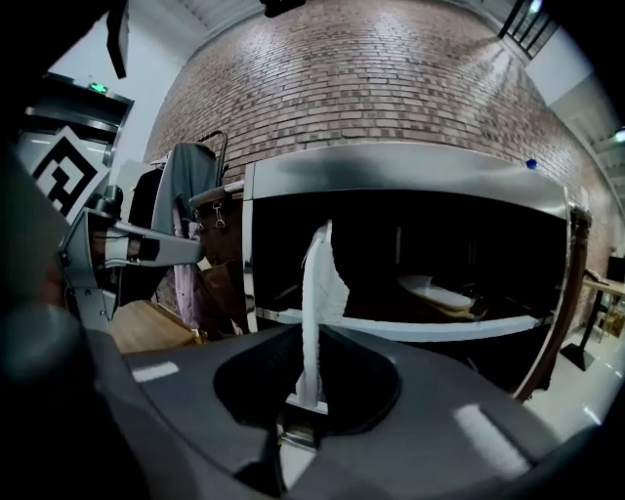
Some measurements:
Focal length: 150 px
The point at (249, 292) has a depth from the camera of 0.28 m.
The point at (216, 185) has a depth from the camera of 0.58 m.
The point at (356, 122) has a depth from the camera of 0.61 m.
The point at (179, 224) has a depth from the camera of 0.48 m.
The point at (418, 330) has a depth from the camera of 0.21 m.
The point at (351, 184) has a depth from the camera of 0.20 m.
